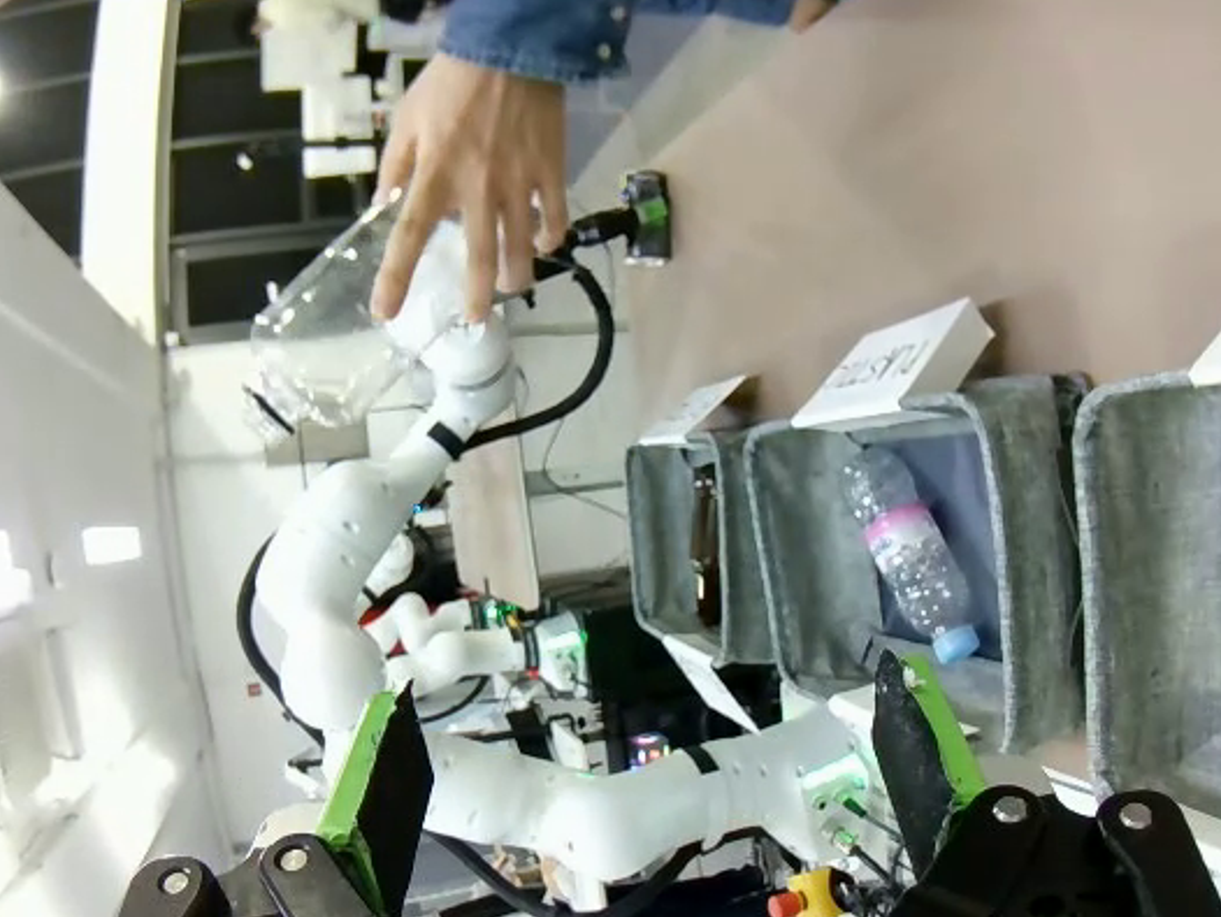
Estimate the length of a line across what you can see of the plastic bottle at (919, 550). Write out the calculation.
Actual size ~ 5.0 cm
Edge pixels: (881, 571), (943, 538)
Size in the image = sqrt((943 - 881)**2 + (571 - 538)**2) = 70 px
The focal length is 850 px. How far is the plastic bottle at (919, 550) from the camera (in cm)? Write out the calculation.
Distance from the camera = focal length * actual size / size in the image = 850 * 5.0 / 70 = 60.7 cm
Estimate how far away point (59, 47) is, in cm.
373.3
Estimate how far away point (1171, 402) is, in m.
0.323
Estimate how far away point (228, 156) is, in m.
4.434
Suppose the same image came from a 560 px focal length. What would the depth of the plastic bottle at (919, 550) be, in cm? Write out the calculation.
Distance from the camera = focal length * actual size / size in the image = 560 * 5.0 / 70 = 40.0 cm
